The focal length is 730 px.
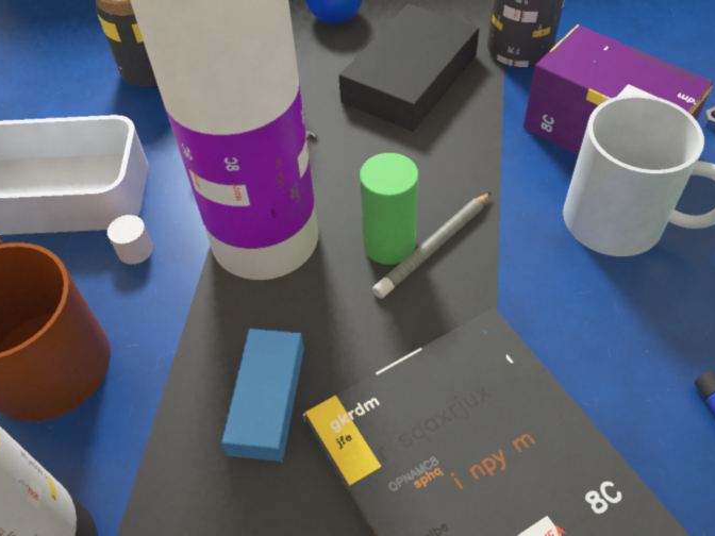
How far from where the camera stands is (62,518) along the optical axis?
1.342 ft

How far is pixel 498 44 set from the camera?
2.287ft

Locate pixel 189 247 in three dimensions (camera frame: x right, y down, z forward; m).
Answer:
(-0.136, -0.017, 0.597)

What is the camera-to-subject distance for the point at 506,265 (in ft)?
1.885

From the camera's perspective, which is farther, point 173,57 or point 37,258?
point 37,258

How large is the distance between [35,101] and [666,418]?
2.033ft

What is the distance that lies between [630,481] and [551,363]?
0.097 metres

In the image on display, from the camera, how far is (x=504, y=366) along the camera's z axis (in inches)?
20.04

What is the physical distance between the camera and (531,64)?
0.701m

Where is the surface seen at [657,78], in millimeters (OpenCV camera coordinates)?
(241, -153, 590)

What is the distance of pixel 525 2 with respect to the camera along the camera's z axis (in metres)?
0.648

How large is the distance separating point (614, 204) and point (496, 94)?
204mm

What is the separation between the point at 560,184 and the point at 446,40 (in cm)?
17.9

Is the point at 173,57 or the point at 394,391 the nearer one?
the point at 173,57

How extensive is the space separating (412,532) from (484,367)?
124 mm

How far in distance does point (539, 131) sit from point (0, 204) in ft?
1.494

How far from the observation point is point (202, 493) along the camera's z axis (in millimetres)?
477

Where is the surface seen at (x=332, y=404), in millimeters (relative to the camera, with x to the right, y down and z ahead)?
(-17, 93, 497)

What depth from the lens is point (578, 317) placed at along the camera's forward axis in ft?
1.786

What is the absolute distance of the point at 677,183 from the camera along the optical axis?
51.4 centimetres
